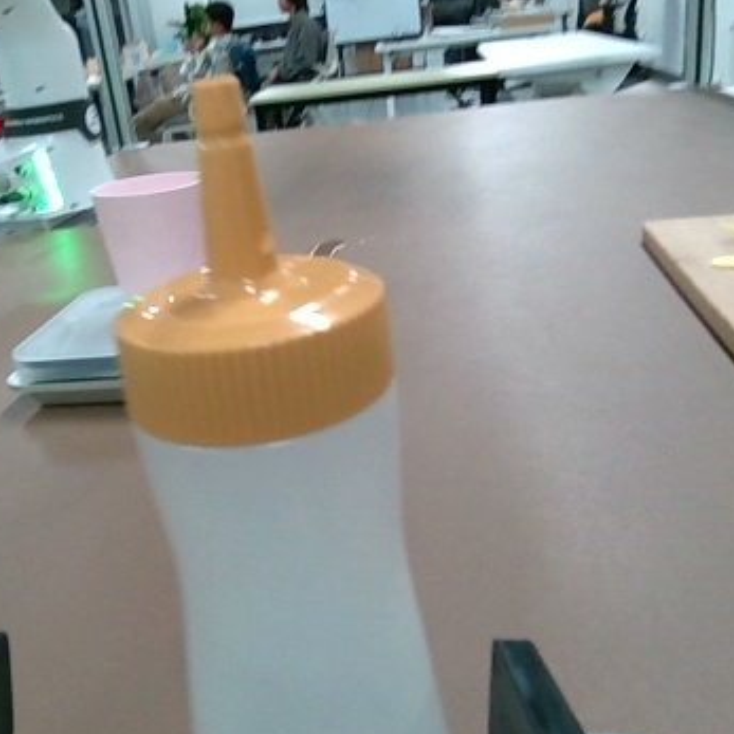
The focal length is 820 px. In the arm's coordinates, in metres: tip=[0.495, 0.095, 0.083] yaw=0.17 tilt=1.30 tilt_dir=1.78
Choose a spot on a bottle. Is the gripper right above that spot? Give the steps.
Bottle: at (290, 544)
Going straight down, the gripper lands at: (257, 654)
Gap right in the image ~ 0.012 m
Gap up in the image ~ -0.006 m (measured in the arm's xy plane; from this camera angle, the point appears above the landing spot)
Image right, in the arm's axes = (cos(yaw), sin(yaw)) = (cos(0.17), sin(0.17)) = (0.986, 0.169)
Image up, in the arm's axes = (-sin(yaw), cos(yaw)) = (-0.169, 0.986)
Move = gap right * image right + gap up * image up = 0.012 * (0.986, 0.169) + (-0.006) * (-0.169, 0.986) = (0.013, -0.004) m
Target = tip + move = (0.495, 0.095) + (0.013, -0.004) = (0.508, 0.091) m
Length of the move = sqrt(0.013**2 + (-0.004)**2) = 0.014 m
Lined up (within 0.02 m)? 0.014 < 0.02, so yes
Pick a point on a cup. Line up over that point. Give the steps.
Cup: at (149, 227)
Going straight down, the gripper lands at: (257, 654)
Gap right in the image ~ -0.085 m
Gap up in the image ~ 0.370 m
Image right, in the arm's axes = (cos(yaw), sin(yaw)) = (cos(0.17), sin(0.17)) = (0.986, 0.169)
Image up, in the arm's axes = (-sin(yaw), cos(yaw)) = (-0.169, 0.986)
Move = gap right * image right + gap up * image up = -0.085 * (0.986, 0.169) + 0.370 * (-0.169, 0.986) = (-0.146, 0.350) m
Target = tip + move = (0.495, 0.095) + (-0.146, 0.350) = (0.349, 0.445) m
Length of the move = sqrt((-0.146)**2 + 0.350**2) = 0.379 m
Lined up before moving (within 0.02 m)? 0.379 >= 0.02, so no
